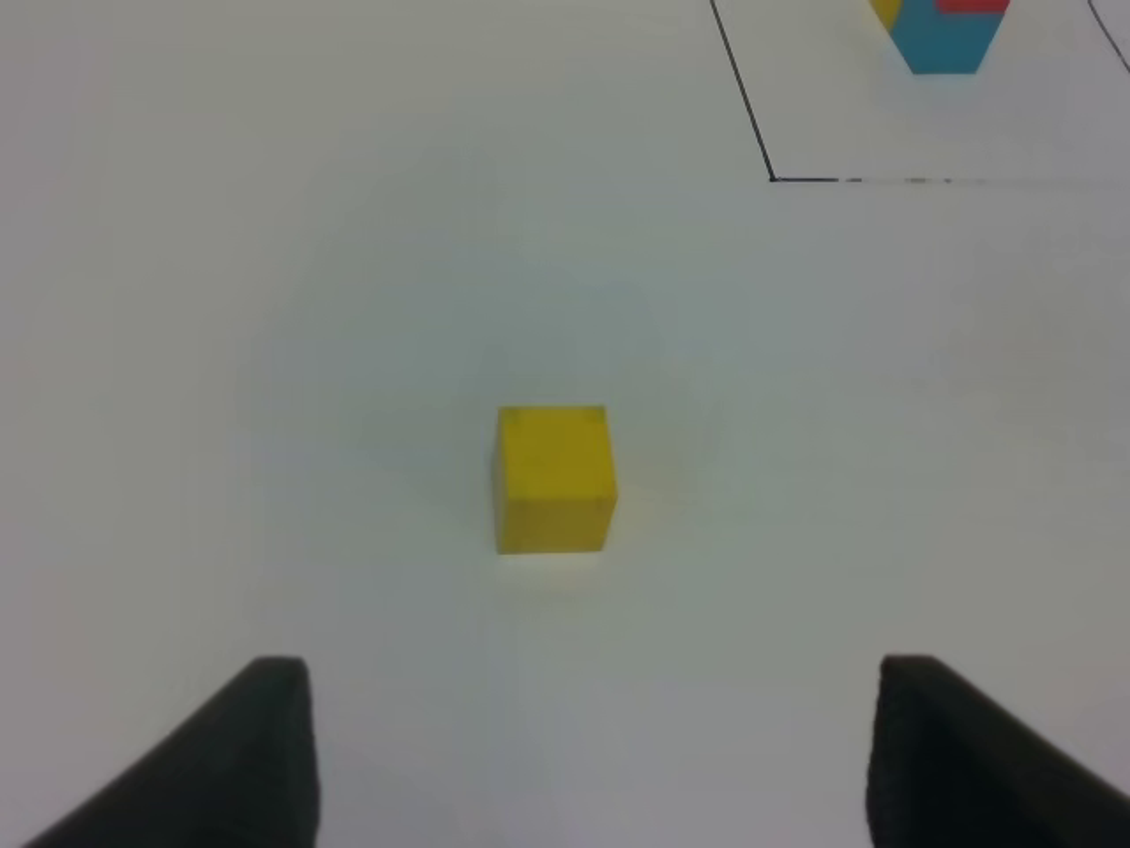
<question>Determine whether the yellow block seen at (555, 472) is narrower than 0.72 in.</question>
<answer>no</answer>
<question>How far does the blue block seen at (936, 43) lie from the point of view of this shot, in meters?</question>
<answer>around 0.603 m</answer>
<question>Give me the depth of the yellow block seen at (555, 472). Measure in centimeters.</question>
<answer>around 36.7 cm</answer>
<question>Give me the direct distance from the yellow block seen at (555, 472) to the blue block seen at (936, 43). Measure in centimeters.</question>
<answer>around 38.9 cm</answer>
